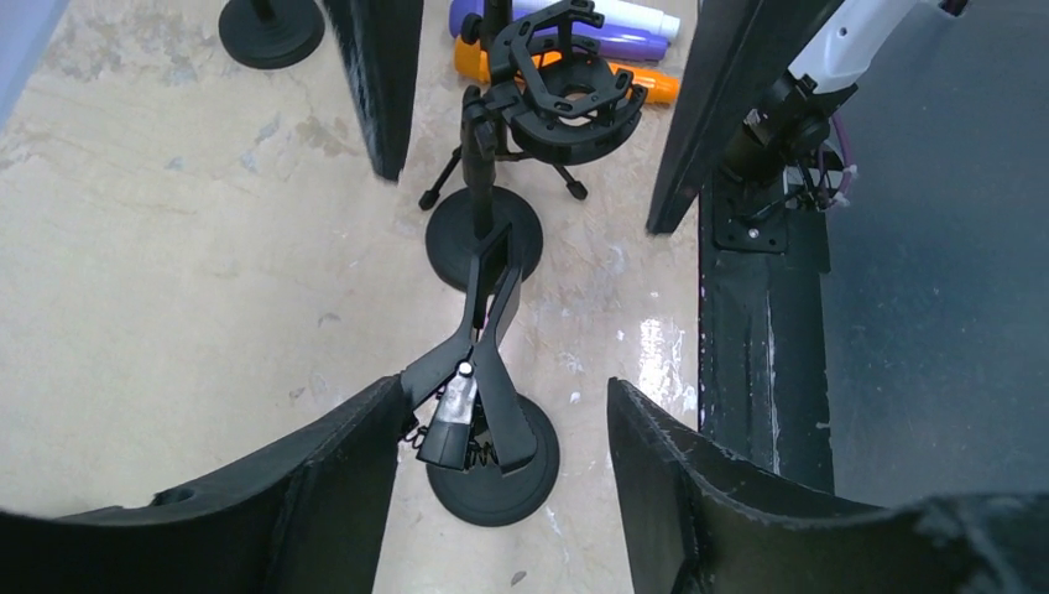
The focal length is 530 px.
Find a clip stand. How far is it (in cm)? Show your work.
Position in the image: (271, 30)
Endpoints: (219, 34), (322, 34)
Apparent size = 322 − 219 = 103 px
Actual size ≈ 10.8 cm
Distance = focal length × actual size / apparent size = 530 × 10.8 / 103 = 55.6 cm
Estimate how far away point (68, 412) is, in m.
0.441
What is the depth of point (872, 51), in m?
0.377
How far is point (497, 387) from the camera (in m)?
0.155
